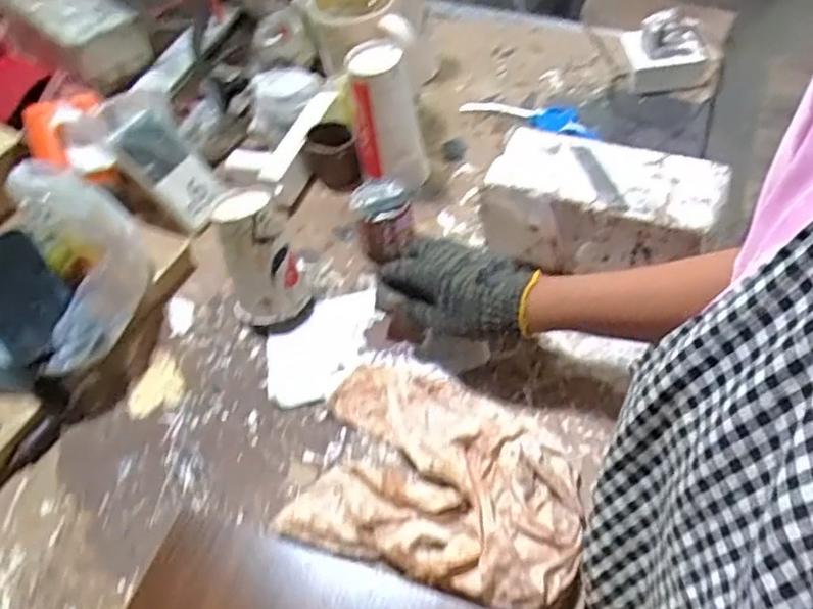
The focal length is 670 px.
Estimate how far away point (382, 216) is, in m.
0.73
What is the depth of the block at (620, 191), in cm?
69.4
